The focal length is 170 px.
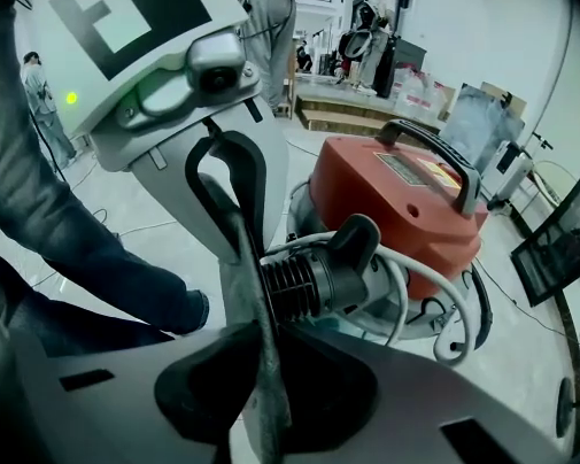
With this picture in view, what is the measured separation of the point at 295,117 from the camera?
161.9cm

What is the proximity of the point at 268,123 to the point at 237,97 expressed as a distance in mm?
25

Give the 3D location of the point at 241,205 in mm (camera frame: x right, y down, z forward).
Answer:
(-40, -23, 138)

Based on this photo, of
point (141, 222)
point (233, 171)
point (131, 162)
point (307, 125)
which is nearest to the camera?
point (131, 162)

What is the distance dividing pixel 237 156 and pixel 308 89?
2.336 meters

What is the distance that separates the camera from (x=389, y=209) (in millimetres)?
123

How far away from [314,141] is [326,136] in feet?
0.675

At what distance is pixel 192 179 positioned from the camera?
0.090m

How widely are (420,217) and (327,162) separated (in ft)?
0.335

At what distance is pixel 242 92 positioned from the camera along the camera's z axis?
0.274 ft

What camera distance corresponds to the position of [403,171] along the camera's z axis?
0.163m

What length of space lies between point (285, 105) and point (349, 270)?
6.555ft

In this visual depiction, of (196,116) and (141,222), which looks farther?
(141,222)

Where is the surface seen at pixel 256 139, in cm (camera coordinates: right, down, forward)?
(-1.9, -5.7, 9.8)

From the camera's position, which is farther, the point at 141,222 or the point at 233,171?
the point at 141,222

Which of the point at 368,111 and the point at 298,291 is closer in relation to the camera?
the point at 298,291

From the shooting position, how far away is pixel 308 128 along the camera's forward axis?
141.7 centimetres

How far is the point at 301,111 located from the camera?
1.540m

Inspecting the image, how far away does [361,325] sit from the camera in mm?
173

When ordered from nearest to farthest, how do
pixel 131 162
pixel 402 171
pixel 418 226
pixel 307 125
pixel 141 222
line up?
1. pixel 131 162
2. pixel 418 226
3. pixel 402 171
4. pixel 141 222
5. pixel 307 125

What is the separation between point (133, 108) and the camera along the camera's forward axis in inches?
2.26

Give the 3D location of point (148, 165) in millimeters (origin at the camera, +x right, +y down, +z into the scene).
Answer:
(-75, -37, 72)

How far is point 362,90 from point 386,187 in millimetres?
2838
